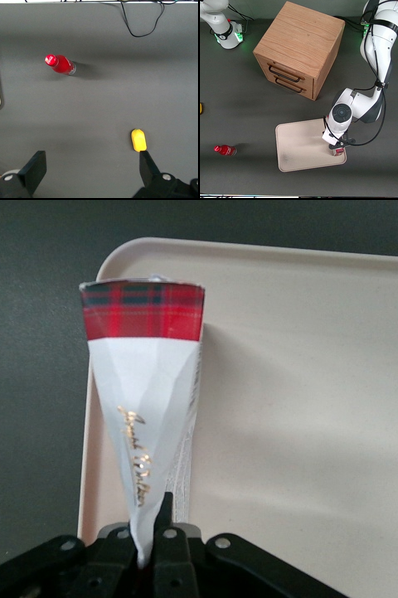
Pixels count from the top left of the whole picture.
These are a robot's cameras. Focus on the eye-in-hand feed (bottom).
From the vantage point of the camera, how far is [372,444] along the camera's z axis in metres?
0.22

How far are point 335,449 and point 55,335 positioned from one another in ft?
0.67

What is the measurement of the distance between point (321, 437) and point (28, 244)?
0.24m

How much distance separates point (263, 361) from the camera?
0.22 meters

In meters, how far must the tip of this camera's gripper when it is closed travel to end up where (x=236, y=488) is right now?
0.08

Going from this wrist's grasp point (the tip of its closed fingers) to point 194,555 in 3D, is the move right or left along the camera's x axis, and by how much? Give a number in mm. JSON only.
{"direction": "right", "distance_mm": 22}

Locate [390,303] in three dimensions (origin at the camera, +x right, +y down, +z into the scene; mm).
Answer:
(124, -62, 218)

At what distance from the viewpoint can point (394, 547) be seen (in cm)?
22.5

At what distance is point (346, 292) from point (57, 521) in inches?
9.87

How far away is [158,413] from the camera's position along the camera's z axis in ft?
0.36

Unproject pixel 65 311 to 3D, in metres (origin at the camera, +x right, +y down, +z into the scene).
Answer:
(-0.091, -0.059, 0.213)

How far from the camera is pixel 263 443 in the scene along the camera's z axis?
219 mm

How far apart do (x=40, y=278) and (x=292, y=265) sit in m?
0.17

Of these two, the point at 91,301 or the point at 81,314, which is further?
the point at 81,314

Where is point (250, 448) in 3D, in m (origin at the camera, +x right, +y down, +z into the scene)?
(0.034, 0.033, 0.219)

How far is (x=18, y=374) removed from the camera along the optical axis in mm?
213

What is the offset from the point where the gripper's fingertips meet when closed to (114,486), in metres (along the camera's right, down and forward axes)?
(-0.035, 0.006, 0.056)

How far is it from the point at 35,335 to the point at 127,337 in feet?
0.45

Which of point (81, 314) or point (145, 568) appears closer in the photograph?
point (145, 568)

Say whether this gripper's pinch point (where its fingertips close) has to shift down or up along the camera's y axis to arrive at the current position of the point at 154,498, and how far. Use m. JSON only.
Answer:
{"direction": "up", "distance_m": 0.020}

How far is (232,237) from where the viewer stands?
21.5 centimetres

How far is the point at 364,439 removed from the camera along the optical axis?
22.1 cm

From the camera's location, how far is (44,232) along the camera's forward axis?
210mm

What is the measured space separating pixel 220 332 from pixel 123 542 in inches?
5.80
